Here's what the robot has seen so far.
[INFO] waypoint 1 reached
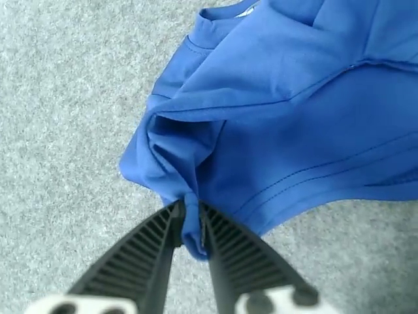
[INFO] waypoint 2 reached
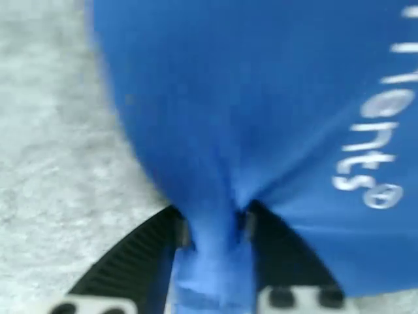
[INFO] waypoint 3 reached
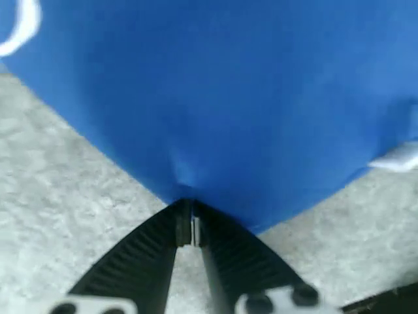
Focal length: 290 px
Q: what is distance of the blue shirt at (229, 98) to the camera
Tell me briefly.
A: Looks like 11.4 centimetres.
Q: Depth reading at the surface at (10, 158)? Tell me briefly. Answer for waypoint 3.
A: Looks like 12.5 centimetres.
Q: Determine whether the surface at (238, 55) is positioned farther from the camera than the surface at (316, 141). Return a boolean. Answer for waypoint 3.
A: false
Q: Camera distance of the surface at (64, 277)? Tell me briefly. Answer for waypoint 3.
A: About 17.6 centimetres.
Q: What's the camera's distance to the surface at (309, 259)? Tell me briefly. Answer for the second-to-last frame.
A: About 9.1 centimetres.
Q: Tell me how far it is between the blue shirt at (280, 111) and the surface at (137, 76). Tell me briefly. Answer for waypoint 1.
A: Just about 13.4 centimetres.
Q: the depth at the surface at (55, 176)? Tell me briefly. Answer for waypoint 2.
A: That's 10.4 centimetres.
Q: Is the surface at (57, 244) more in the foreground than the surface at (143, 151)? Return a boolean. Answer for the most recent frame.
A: false
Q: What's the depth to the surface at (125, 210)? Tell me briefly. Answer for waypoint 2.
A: 11.8 centimetres from the camera.
